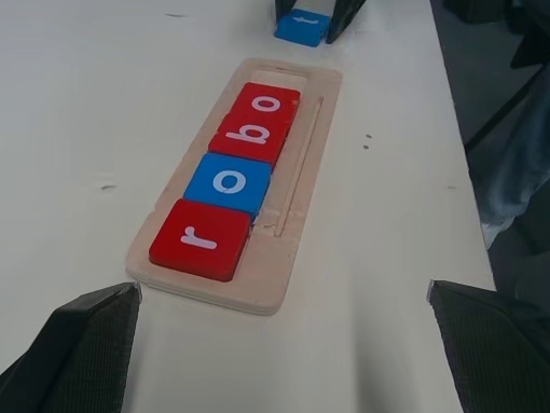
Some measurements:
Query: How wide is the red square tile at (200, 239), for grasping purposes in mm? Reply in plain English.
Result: About 32 mm across.
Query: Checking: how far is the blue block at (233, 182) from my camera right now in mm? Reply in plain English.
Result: Its depth is about 181 mm.
